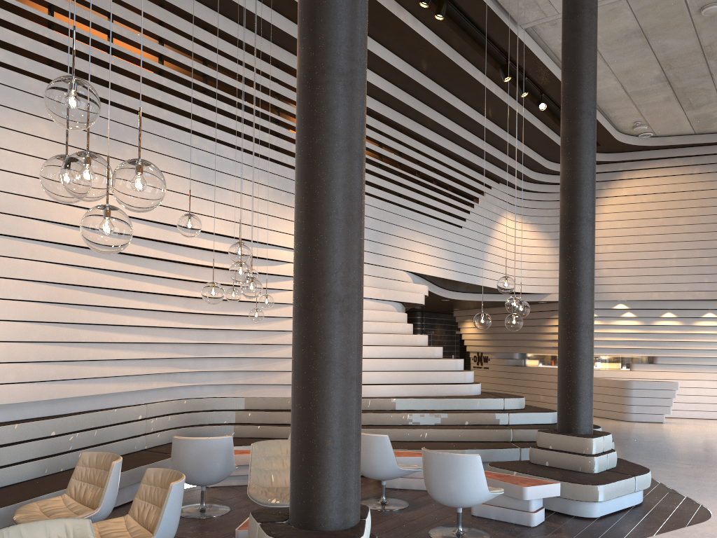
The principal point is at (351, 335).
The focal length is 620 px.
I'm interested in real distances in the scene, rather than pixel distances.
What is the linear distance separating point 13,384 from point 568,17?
6.77 m

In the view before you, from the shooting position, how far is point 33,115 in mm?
5386

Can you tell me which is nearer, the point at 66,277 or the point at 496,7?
the point at 66,277

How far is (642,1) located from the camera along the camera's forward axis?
316 inches

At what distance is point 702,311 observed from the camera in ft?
45.6

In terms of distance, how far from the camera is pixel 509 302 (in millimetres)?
5672

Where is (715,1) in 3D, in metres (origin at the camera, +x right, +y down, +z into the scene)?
(4.71, -4.32, 7.97)

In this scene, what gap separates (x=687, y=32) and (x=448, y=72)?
3372 mm

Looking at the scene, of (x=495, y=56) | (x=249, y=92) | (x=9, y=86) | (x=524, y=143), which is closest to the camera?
(x=9, y=86)

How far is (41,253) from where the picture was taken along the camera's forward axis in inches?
217

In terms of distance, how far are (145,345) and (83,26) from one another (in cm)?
453

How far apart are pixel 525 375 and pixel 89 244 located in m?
15.6

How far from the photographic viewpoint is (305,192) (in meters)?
3.17

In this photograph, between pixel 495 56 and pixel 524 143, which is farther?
pixel 524 143

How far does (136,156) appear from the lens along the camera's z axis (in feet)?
20.4

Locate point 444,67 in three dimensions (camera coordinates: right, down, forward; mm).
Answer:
(1392, -3986, 9178)

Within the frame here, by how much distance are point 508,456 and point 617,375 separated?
8349mm

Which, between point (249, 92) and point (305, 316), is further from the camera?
point (249, 92)

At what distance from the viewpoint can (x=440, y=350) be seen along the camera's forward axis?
945 cm

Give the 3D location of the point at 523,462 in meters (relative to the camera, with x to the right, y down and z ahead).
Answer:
(1.92, 1.41, 6.88)

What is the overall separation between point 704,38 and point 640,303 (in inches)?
250

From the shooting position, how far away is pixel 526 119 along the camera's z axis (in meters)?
11.2

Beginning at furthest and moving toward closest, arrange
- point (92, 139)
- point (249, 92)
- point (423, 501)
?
point (249, 92) → point (423, 501) → point (92, 139)
